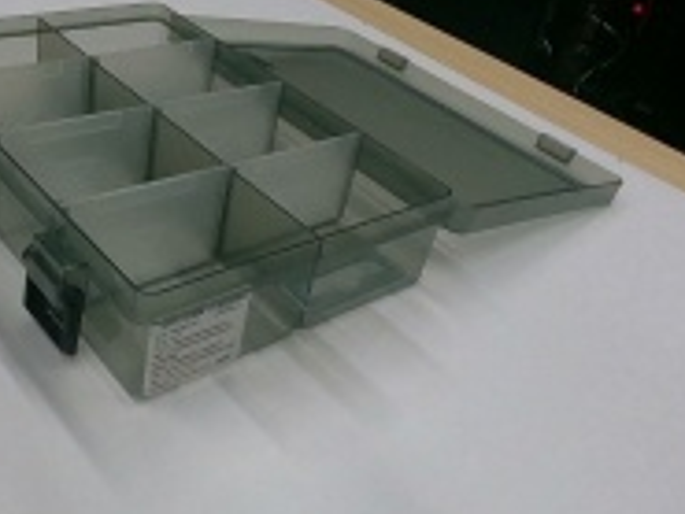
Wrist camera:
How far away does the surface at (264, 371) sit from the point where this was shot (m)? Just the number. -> 0.25
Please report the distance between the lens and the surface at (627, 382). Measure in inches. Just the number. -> 11
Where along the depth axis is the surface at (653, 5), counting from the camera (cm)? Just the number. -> 197
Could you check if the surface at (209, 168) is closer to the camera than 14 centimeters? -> No
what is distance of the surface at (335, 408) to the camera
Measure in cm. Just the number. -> 25
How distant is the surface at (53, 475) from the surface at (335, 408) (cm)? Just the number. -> 9
